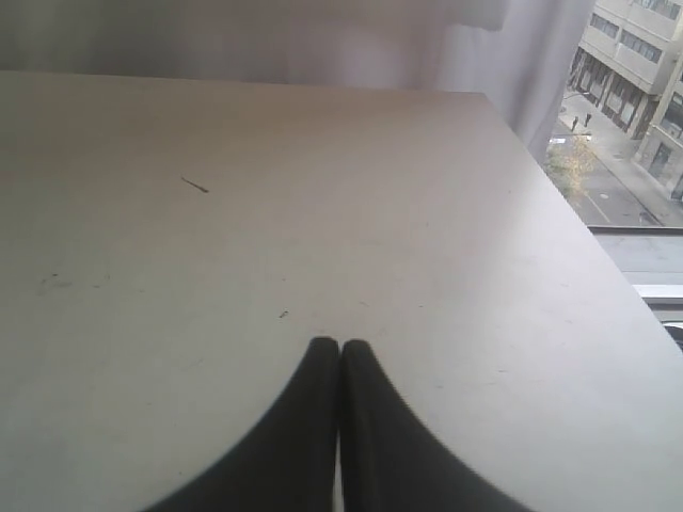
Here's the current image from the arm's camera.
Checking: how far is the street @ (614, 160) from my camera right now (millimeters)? 2223 mm.
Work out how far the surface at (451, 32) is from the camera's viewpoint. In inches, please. 28.0 in.
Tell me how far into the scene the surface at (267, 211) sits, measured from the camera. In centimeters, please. 44.6 cm.
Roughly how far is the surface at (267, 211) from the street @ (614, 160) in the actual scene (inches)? 85.3 in.
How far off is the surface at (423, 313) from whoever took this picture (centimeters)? 35.1 cm.
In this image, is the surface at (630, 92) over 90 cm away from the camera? Yes.
